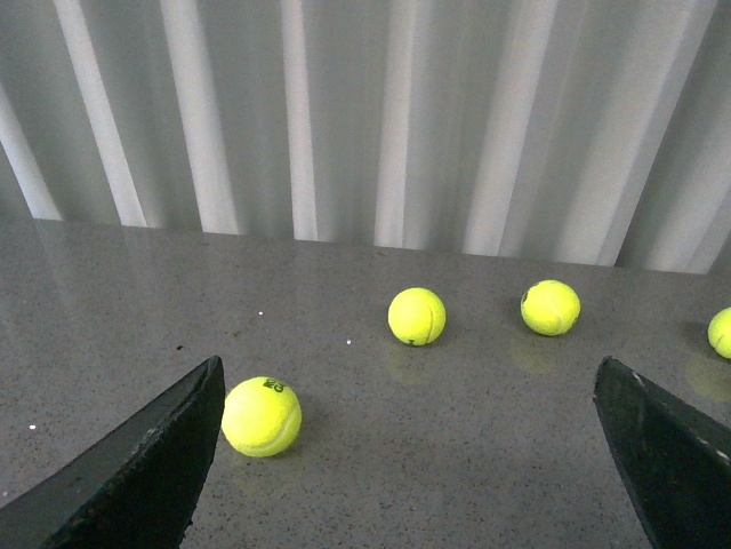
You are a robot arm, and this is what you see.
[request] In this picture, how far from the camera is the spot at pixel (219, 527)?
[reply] Approx. 33.9 cm
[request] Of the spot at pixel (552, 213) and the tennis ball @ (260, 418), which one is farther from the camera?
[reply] The spot at pixel (552, 213)
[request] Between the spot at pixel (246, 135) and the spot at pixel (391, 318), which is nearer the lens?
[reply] The spot at pixel (391, 318)
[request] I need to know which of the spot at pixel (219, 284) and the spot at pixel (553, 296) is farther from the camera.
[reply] The spot at pixel (219, 284)
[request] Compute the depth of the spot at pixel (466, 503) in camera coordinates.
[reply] Approx. 36.7 cm
